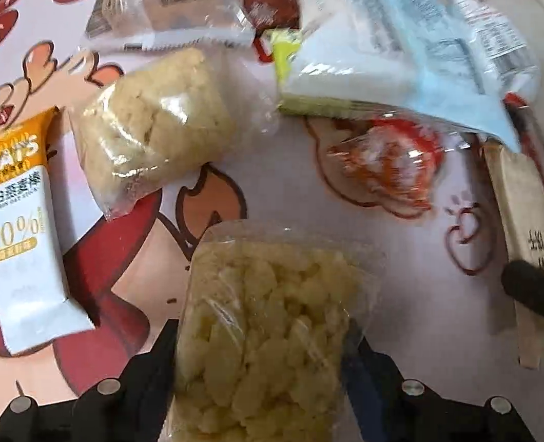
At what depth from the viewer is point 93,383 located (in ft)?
0.420

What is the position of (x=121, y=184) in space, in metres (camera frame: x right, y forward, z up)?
(-0.062, 0.121, 0.016)

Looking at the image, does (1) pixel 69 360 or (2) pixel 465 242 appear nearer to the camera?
(1) pixel 69 360

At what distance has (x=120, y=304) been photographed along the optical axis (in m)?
0.140

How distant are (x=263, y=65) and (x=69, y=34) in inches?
6.19

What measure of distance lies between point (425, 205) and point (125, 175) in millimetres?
159

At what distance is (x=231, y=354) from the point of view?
3.37 inches

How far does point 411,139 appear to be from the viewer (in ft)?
0.532

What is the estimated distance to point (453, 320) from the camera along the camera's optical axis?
0.521 ft

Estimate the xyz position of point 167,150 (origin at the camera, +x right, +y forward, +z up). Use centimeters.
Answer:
(-4.3, 12.5, 3.0)

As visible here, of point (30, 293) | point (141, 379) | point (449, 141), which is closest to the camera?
point (141, 379)

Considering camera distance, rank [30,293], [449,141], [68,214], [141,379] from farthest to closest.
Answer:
[449,141], [68,214], [30,293], [141,379]

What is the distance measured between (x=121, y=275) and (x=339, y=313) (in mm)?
109

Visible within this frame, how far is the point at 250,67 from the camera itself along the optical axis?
0.553ft

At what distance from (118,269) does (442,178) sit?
19.4cm

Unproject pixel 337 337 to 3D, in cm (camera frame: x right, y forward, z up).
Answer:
(2.0, 9.0, -3.5)

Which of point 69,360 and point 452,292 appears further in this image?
point 452,292

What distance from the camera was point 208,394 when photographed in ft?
0.270

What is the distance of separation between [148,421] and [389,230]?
0.146 meters

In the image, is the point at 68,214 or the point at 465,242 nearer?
the point at 68,214

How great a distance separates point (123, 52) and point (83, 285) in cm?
15.0

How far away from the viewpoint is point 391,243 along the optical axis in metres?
0.164

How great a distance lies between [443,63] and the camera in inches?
5.36
